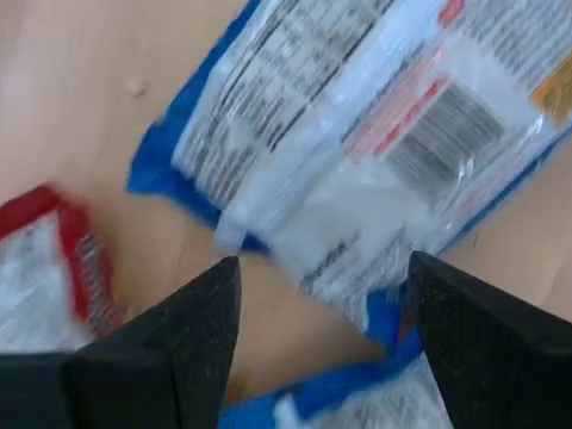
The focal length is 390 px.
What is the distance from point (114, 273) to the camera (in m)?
0.159

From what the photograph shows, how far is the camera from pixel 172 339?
6.3cm

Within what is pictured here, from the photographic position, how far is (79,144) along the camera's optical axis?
154 mm

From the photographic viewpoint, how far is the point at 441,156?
117 mm

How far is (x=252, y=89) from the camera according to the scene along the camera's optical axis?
122 mm

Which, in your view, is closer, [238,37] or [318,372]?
[238,37]

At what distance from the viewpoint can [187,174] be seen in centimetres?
14.0

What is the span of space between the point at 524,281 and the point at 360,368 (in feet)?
0.231

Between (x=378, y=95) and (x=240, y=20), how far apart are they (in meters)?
0.052

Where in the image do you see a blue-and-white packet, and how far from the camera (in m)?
[381,131], 0.117 m

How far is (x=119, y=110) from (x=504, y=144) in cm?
13.7

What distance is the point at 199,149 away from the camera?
13.4 centimetres

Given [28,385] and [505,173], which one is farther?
[505,173]

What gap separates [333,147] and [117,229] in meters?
0.095

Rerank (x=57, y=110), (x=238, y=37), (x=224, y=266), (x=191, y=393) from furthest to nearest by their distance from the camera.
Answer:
(x=57, y=110) > (x=238, y=37) > (x=224, y=266) > (x=191, y=393)

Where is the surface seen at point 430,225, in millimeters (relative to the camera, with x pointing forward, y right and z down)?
(123, 46, 4)

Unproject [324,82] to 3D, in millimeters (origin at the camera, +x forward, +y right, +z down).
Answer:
(116, 12, -40)

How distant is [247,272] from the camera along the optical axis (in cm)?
15.4

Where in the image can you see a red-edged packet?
(0,268)
